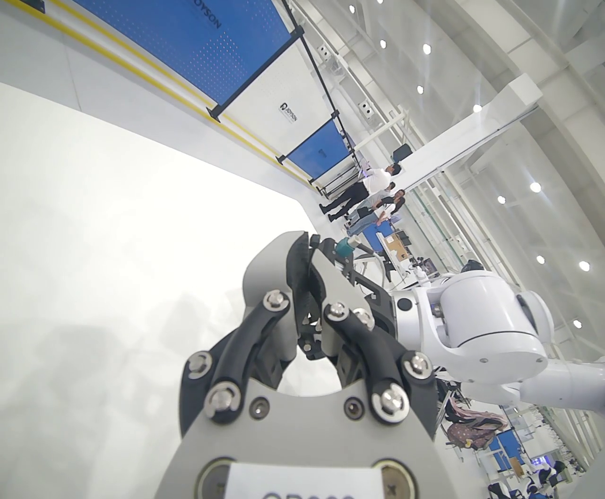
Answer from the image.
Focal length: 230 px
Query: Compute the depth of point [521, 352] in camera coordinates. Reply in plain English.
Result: Close to 0.2 m.
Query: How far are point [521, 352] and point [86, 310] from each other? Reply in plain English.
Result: The distance is about 0.4 m.
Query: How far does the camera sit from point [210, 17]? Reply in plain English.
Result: That's 1.3 m.
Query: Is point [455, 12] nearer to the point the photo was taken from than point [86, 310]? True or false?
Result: False.
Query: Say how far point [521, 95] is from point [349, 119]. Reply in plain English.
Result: The distance is about 3.3 m.
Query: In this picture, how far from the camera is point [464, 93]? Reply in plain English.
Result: The camera is 3.6 m from point [464, 93].
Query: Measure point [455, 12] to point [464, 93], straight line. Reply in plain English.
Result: Straight line: 1.2 m.
